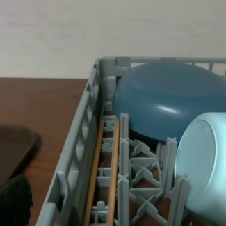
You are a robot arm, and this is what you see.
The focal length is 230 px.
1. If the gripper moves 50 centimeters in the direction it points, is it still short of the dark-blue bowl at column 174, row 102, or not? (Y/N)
N
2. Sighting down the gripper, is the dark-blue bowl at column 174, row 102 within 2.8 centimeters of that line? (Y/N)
N
